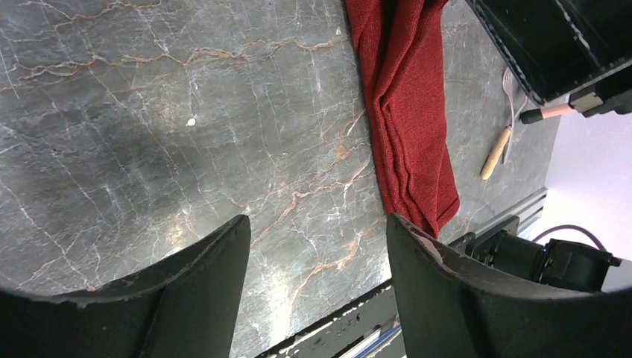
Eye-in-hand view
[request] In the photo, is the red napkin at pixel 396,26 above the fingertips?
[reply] yes
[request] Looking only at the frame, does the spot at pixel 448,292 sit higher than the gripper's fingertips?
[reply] no
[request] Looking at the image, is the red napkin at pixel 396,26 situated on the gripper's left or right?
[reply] right
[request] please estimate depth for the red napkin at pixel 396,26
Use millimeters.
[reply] 183 millimetres
